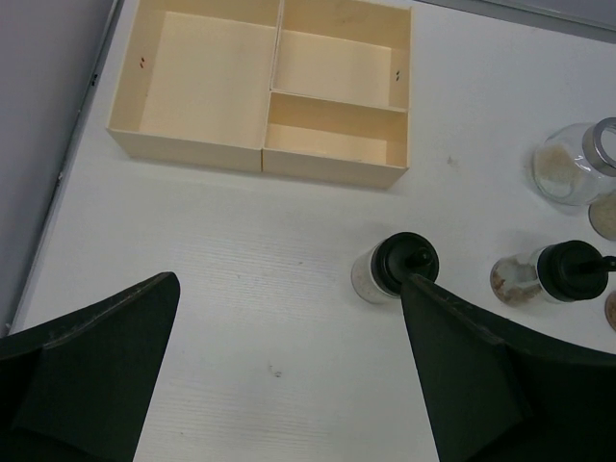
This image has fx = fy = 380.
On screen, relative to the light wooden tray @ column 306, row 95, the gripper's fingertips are lower.
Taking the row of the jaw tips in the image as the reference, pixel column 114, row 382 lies below it.
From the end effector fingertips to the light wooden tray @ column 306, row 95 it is 338 mm.
